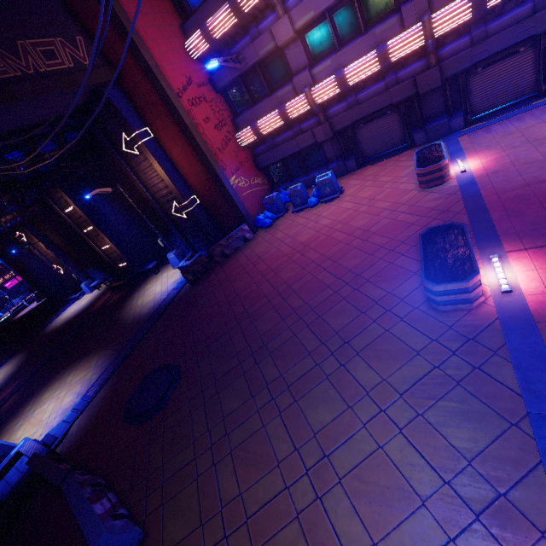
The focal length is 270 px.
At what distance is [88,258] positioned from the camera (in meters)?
24.0

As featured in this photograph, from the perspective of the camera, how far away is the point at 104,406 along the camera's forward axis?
9734mm

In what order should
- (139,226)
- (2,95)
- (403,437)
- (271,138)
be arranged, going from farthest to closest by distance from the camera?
(139,226), (271,138), (2,95), (403,437)

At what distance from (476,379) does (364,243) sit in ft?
18.3

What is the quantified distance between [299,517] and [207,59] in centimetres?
1887

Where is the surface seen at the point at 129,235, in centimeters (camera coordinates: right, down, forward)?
(-1042, -275, 1980)

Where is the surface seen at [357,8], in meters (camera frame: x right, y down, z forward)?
(3.48, -10.93, 11.30)

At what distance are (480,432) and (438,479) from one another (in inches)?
38.1

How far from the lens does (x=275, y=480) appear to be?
507 cm

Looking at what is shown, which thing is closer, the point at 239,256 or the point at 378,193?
the point at 378,193

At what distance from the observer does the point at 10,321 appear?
35.6 meters

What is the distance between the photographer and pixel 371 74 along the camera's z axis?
40.6 ft

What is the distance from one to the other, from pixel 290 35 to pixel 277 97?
2563mm

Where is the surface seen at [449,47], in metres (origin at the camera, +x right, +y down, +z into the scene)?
(7.27, -9.31, 11.27)

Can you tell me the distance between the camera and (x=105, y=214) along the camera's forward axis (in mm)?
19172

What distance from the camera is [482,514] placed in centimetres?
354

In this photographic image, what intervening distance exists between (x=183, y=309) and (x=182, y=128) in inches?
335

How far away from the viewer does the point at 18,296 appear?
46719 millimetres

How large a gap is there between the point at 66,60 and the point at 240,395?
46.2 ft

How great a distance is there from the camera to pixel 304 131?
1526cm

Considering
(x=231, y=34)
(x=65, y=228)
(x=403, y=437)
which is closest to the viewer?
(x=403, y=437)

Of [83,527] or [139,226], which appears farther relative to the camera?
[139,226]

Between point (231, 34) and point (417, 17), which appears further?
point (231, 34)
